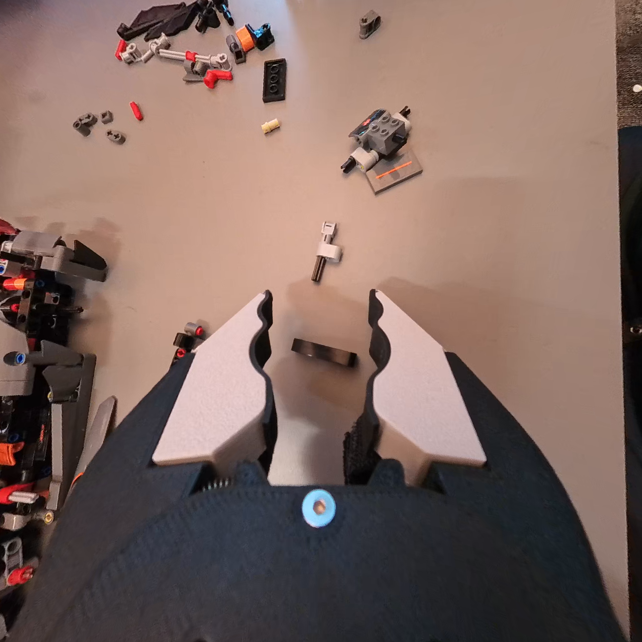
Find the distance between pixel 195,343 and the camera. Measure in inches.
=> 6.8
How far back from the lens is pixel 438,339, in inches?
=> 6.1
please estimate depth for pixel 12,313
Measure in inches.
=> 7.0
